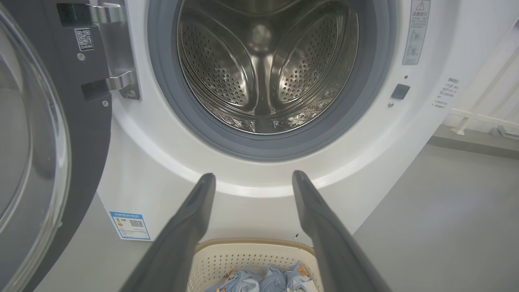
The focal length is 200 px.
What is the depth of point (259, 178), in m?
0.396
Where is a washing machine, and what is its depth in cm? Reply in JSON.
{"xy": [168, 90], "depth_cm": 28.2}
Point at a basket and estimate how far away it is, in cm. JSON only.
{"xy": [224, 256], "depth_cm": 41.8}
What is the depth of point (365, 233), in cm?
64.2
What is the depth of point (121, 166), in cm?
33.5
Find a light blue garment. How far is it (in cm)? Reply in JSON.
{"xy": [274, 277], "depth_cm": 40.4}
